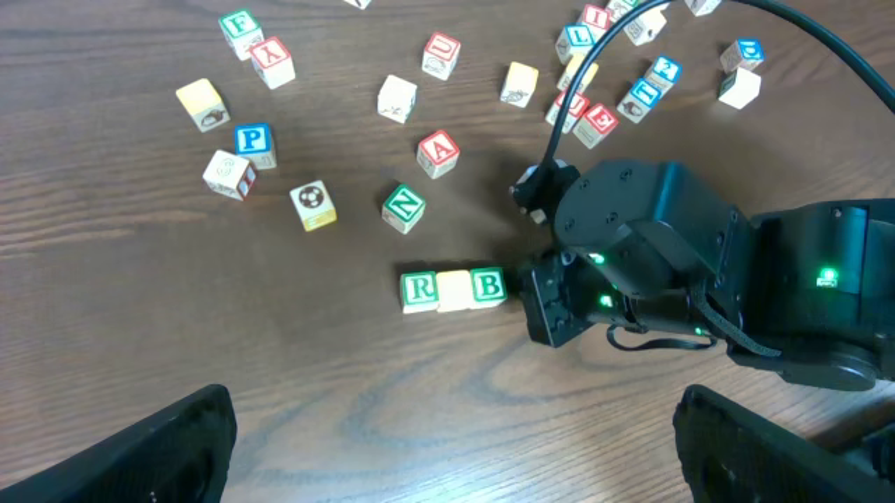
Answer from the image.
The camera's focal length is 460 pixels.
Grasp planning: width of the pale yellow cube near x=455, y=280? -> 1.2 inches
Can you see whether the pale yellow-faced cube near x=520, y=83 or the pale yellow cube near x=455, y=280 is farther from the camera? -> The pale yellow-faced cube
